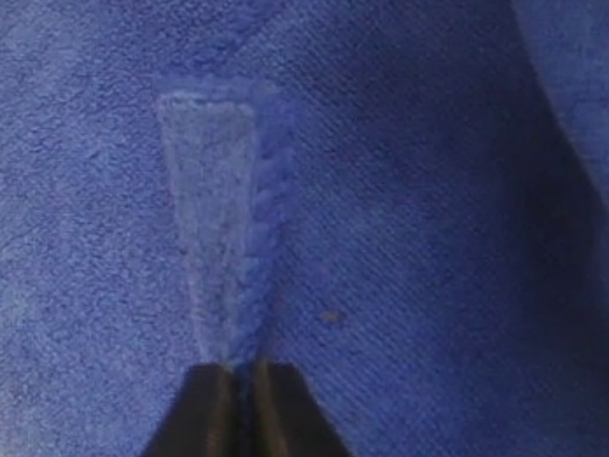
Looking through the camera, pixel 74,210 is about seventeen centimetres away.
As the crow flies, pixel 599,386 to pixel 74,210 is ten centimetres.
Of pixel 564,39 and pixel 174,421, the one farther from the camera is pixel 564,39.
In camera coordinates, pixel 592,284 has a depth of fifteen centimetres.
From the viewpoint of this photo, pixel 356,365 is fifteen centimetres away.
